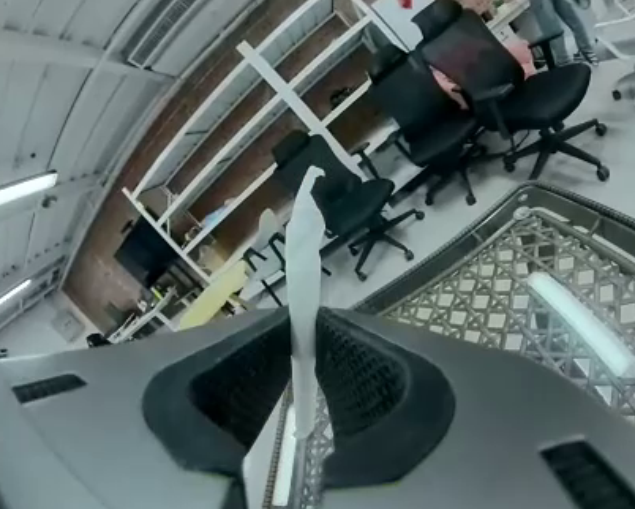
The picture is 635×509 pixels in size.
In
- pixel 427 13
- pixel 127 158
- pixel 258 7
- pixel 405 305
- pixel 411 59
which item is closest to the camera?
pixel 405 305

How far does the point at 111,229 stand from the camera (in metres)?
3.134

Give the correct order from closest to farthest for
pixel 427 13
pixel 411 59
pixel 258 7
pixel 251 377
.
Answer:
pixel 251 377, pixel 427 13, pixel 411 59, pixel 258 7

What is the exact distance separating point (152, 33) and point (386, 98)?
82.54 inches

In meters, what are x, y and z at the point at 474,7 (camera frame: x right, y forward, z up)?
(1.840, 1.460, 2.572)

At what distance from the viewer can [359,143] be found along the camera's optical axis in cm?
235.1

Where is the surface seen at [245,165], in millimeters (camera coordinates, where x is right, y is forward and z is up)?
(-837, 2540, 1007)

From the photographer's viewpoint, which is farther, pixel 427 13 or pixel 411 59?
pixel 411 59

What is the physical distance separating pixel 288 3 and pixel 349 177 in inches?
81.44

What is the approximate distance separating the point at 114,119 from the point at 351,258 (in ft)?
10.570

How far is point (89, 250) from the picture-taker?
3.426 meters

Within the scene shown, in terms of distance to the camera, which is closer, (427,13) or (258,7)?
(427,13)

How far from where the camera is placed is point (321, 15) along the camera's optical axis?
1.563 metres

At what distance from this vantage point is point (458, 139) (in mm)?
1196

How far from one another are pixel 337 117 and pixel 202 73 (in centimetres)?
165.1

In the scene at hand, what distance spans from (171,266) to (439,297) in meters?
3.280

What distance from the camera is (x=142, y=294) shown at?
352.0 cm

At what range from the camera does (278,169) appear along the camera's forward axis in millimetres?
1755

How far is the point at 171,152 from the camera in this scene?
1963 mm

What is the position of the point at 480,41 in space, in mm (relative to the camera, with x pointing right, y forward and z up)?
(967, 855, 1126)

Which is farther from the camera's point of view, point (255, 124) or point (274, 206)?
point (274, 206)

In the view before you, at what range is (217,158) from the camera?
193.0cm

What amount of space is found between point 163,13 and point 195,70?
91.9 centimetres
